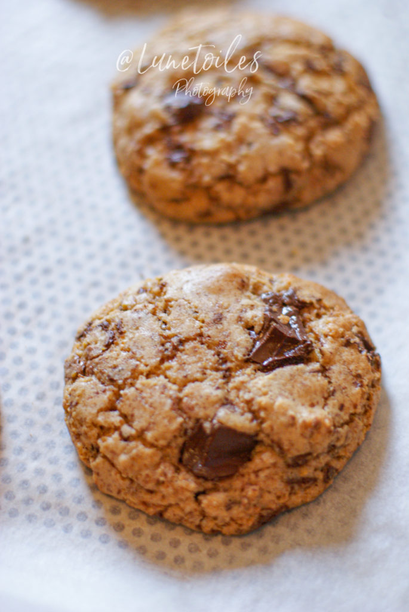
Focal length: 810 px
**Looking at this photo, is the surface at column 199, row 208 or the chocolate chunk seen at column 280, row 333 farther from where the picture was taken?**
the surface at column 199, row 208

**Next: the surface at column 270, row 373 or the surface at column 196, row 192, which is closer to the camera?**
the surface at column 270, row 373

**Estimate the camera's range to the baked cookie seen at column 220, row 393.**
20.0 cm

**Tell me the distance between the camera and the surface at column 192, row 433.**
19.7 cm

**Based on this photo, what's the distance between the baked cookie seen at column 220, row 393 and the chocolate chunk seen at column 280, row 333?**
2.2 cm

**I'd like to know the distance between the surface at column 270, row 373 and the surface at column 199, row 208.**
7.3 cm

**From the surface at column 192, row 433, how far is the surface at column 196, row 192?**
8.7 cm

